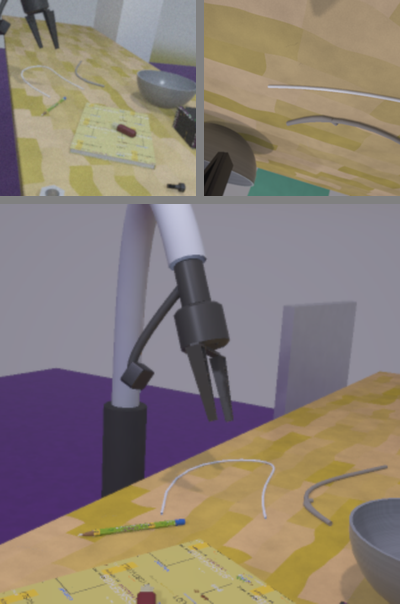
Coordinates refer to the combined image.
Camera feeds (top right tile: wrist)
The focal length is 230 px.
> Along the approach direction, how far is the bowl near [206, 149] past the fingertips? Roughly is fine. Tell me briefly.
Roughly 0.14 meters.
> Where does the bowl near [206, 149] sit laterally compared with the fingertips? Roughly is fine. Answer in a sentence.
It's 0.17 meters to the left.
